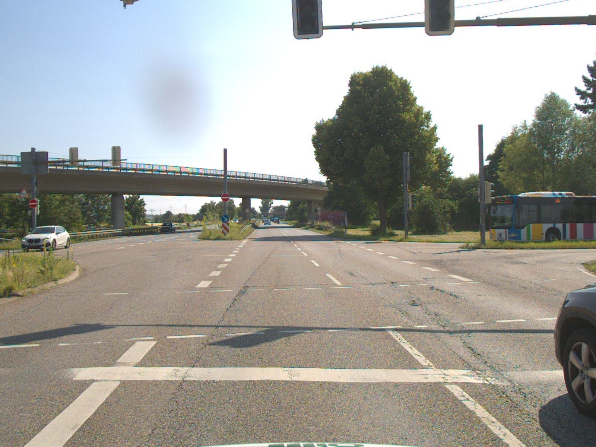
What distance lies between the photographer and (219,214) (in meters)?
44.4

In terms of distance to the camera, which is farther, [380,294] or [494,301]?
[380,294]

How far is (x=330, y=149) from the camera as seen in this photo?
54611 mm

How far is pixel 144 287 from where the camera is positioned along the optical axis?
13579mm

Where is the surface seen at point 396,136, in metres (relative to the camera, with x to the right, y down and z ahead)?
(8.92, -7.51, 54.84)

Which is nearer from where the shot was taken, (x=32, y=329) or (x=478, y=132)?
(x=32, y=329)

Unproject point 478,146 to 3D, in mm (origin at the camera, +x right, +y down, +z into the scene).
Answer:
(9882, -4019, 33131)

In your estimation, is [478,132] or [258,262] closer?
[258,262]

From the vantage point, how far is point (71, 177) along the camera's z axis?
6430 cm

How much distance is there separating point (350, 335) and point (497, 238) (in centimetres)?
3074

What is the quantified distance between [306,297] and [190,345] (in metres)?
4.88

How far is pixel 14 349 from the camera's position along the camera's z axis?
7.02 meters

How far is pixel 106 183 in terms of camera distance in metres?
69.9

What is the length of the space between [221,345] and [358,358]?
5.64ft

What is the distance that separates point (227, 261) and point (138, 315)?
12323 mm

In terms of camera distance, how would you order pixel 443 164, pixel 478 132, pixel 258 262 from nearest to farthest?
pixel 258 262, pixel 478 132, pixel 443 164

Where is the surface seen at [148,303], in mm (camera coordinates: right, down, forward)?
(-2756, 1405, 11055)

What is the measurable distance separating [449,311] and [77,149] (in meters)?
38.4

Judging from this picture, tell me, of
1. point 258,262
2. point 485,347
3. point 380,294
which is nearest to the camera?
point 485,347

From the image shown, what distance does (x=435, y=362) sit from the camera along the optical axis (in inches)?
258

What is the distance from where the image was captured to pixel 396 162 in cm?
5335

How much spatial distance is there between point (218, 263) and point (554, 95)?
1520 inches

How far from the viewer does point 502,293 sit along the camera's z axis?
499 inches
